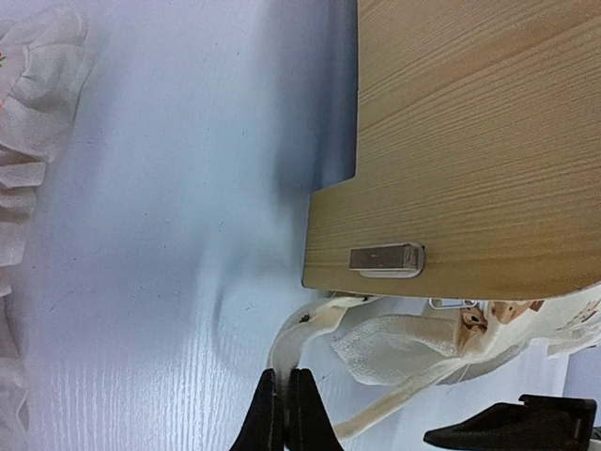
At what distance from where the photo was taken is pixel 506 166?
3.62 inches

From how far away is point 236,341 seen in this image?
0.17 meters

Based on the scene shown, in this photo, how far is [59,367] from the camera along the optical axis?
0.406 feet

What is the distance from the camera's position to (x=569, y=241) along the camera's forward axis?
0.227ft

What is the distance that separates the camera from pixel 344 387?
0.670 ft

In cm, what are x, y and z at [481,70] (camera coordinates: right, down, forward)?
(7.7, -6.0, 10.4)

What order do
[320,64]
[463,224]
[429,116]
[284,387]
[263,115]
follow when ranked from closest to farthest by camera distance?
[284,387] → [463,224] → [429,116] → [263,115] → [320,64]

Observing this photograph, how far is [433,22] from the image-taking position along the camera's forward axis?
136mm

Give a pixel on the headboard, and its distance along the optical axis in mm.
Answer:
(470, 141), 107 mm

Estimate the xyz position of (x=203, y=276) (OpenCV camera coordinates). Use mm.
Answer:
(-49, 31, 170)

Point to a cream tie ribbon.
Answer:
[310,331]

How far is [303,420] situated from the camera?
0.07m

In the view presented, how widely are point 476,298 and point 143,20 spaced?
239 mm

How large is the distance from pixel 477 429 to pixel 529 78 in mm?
184

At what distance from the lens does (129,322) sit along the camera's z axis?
14.7 centimetres

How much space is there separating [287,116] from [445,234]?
5.47 inches

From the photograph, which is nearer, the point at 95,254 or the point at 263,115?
the point at 95,254

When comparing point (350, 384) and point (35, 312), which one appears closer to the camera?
point (35, 312)

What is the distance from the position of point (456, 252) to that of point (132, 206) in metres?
0.15
